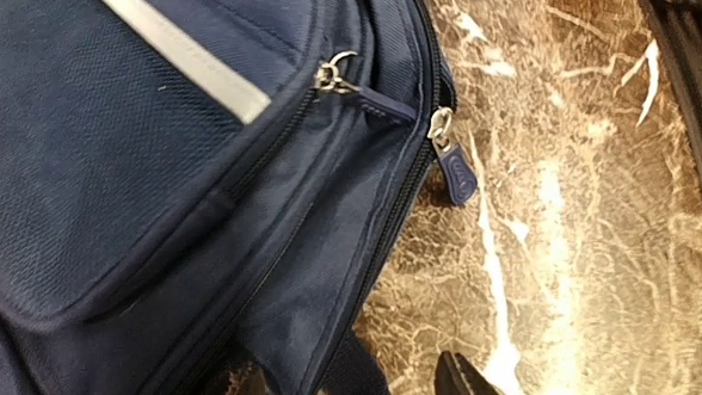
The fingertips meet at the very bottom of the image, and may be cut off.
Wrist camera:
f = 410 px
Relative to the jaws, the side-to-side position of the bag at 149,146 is 6.0cm left.
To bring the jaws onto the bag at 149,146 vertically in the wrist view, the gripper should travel 4.4cm up.
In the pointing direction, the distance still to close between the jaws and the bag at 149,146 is 4.2cm.
